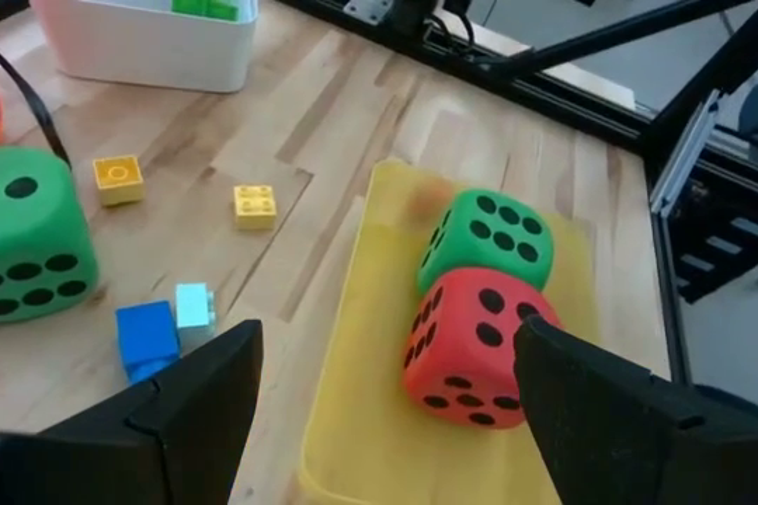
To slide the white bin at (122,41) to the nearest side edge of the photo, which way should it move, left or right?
left
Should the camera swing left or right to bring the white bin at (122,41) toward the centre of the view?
left
